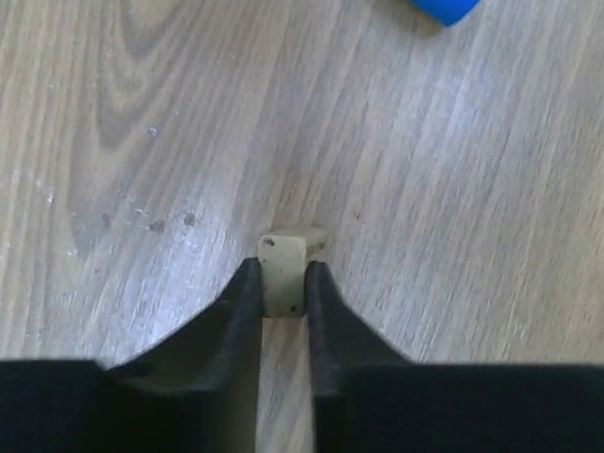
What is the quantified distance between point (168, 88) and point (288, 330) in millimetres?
87

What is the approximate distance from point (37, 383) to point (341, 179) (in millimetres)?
139

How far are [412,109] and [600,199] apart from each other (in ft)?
0.230

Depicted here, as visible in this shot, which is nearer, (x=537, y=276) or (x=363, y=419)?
(x=363, y=419)

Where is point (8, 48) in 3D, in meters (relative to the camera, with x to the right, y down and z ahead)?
(-0.092, -0.056, 0.160)

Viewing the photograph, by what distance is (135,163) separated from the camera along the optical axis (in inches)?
6.52

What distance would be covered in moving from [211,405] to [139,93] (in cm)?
12.3

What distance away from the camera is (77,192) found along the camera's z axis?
166 mm

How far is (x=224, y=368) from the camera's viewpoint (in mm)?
77

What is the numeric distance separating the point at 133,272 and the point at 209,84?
6.6 cm

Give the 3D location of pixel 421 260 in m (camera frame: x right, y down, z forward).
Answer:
(0.040, 0.011, 0.171)

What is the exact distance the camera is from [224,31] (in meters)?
0.161

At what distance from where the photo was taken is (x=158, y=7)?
160 mm

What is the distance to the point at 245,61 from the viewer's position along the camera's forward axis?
0.162m

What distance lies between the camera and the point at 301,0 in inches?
6.31

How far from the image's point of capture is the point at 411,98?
0.540 ft

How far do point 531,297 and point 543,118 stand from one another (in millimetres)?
60

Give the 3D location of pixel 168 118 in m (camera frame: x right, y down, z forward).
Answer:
(-0.042, -0.034, 0.164)

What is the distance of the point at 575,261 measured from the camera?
17.2 cm
